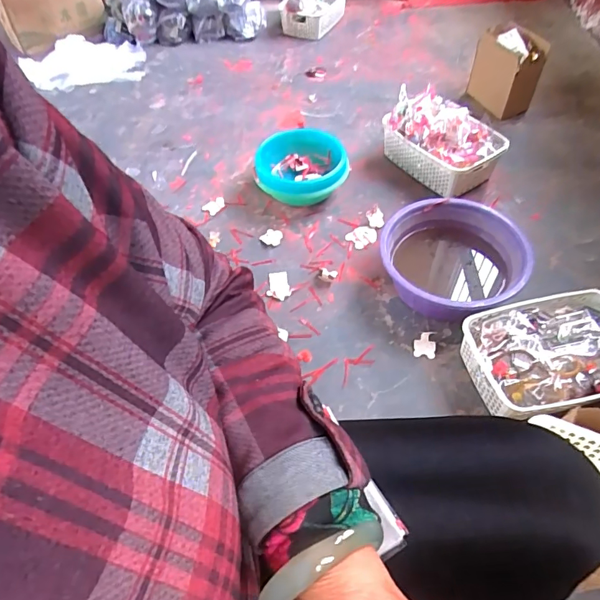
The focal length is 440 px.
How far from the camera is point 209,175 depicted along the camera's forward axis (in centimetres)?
132.3

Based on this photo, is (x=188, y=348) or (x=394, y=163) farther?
(x=394, y=163)

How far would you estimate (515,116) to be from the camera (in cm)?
132.3

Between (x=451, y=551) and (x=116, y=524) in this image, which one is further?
(x=451, y=551)

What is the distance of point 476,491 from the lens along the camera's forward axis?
1.154ft

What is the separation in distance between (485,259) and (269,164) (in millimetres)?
621

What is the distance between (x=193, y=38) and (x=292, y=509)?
87.61 inches

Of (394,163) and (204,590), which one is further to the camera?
(394,163)

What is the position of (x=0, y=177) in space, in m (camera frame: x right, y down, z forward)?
(-0.101, -0.041, 0.150)

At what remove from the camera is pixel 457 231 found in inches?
38.84

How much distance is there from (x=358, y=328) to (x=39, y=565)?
2.673ft

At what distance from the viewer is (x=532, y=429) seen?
1.201 feet

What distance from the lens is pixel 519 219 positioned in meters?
1.094

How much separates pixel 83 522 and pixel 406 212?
0.916 m

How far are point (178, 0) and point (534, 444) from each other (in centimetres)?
219.5

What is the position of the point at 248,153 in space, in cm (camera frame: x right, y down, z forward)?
(-15.6, -44.4, 134.1)

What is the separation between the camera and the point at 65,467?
15.0cm

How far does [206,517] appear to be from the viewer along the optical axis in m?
0.202

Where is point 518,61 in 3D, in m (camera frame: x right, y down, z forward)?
(0.585, -0.639, 1.184)

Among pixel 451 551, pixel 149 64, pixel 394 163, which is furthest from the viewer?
pixel 149 64

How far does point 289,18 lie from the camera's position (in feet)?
5.524

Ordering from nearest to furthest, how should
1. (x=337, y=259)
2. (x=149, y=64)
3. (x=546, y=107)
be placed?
1. (x=337, y=259)
2. (x=546, y=107)
3. (x=149, y=64)

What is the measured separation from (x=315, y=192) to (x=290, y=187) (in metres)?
0.062
